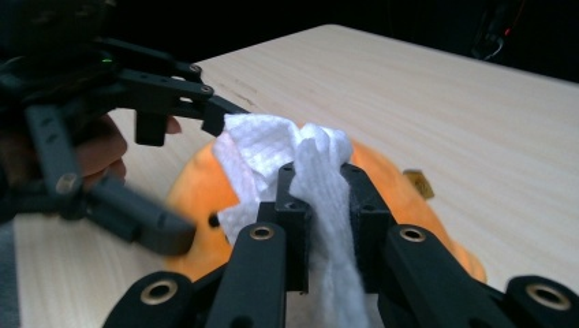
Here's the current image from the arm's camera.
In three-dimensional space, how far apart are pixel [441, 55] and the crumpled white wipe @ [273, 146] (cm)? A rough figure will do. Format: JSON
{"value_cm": 49}
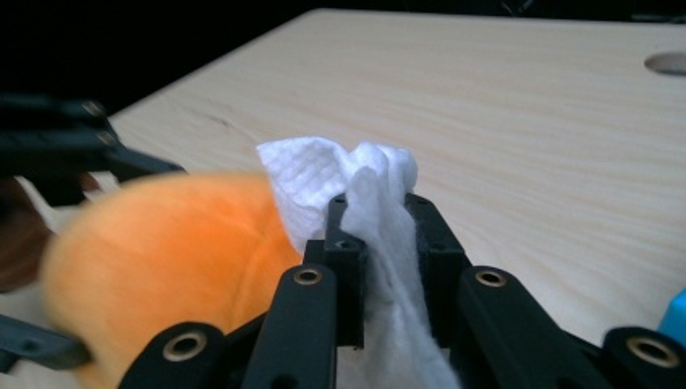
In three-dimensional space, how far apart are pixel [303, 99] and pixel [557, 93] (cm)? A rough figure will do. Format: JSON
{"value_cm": 25}
